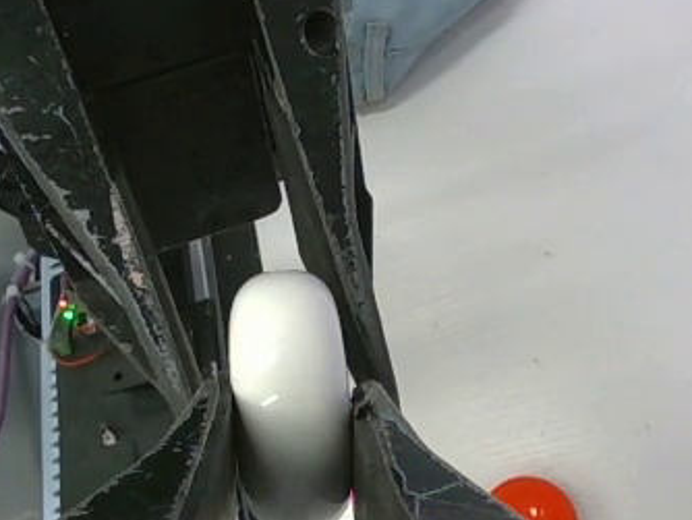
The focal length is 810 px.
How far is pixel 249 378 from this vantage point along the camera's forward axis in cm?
13.1

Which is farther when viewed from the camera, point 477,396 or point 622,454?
point 477,396

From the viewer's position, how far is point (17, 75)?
152mm

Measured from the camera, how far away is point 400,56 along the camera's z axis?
55.1cm

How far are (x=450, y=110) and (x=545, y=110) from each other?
6.3 centimetres

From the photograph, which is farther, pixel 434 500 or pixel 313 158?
pixel 313 158

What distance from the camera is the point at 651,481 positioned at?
41.2cm

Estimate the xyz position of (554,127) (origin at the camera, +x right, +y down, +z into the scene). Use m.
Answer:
(0.132, -0.084, 0.528)

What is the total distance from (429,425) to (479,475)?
1.56 inches

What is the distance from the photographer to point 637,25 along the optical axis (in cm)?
54.8

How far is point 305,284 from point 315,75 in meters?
0.045

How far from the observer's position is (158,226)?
0.210m

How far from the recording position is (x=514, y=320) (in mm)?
473

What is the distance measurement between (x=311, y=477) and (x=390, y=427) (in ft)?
0.075

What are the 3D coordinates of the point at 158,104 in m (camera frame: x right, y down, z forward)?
(-0.044, -0.036, 0.189)

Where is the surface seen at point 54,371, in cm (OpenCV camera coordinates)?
(-19.8, 7.6, 53.7)

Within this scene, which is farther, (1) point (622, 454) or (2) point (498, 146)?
(2) point (498, 146)

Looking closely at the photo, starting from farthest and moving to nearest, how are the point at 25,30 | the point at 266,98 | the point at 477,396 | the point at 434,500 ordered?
the point at 477,396, the point at 266,98, the point at 25,30, the point at 434,500

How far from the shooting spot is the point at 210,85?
190mm

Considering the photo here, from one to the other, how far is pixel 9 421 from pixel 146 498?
494 millimetres

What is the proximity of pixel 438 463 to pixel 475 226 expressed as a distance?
0.416m

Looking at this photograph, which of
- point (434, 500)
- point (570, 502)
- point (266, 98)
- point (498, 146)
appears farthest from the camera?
point (498, 146)

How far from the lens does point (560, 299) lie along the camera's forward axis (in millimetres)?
472
